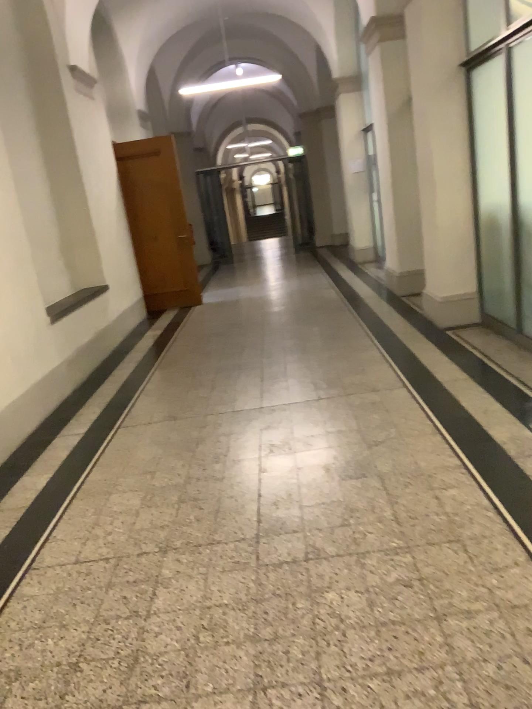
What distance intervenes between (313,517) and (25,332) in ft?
9.28

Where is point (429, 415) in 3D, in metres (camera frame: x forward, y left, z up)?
(3.56, -0.98, -0.38)

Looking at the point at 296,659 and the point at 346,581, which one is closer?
the point at 296,659

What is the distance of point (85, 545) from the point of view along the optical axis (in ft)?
8.78

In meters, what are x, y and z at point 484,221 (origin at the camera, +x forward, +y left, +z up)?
(4.89, -1.80, 1.08)

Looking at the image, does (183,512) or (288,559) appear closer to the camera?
(288,559)

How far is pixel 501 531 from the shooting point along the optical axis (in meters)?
2.35

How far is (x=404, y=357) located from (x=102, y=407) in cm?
242

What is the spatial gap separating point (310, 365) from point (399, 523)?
2.44 meters

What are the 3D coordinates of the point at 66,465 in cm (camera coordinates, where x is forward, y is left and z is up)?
(362, 122, -69)

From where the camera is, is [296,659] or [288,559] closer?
[296,659]

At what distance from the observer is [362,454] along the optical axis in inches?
125

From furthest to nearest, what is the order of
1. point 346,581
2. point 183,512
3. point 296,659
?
point 183,512
point 346,581
point 296,659

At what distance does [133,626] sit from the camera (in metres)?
2.11

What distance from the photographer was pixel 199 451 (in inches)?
139

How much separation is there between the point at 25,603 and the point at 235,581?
0.84 meters

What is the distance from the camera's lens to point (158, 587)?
7.57 feet

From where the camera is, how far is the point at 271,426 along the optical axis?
3.74m

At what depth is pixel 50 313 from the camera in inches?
196

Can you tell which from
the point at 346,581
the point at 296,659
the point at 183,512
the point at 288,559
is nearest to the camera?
the point at 296,659

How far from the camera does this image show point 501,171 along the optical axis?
441 centimetres

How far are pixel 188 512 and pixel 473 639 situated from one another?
1433mm

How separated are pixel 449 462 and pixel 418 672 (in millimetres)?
1365
